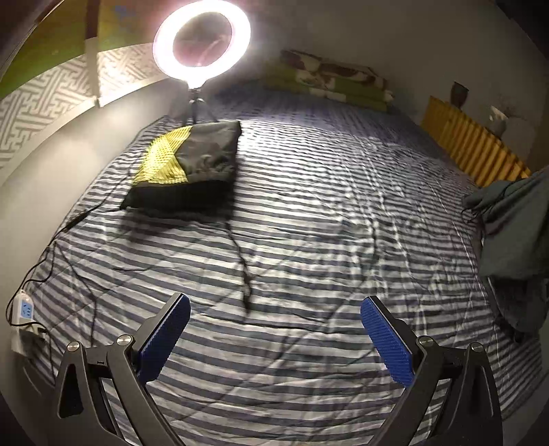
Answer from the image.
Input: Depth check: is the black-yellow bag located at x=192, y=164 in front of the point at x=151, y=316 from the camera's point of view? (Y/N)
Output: N
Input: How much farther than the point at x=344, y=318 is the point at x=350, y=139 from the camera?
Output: 44.6cm
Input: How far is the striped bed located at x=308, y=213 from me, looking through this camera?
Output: 43.7cm
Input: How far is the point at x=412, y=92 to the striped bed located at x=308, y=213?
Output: 169.8cm
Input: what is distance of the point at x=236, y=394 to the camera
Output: 21.6cm
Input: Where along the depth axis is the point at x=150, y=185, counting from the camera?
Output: 37.0cm
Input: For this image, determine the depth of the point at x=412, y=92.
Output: 117.3cm
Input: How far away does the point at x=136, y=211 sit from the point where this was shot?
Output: 41.2cm
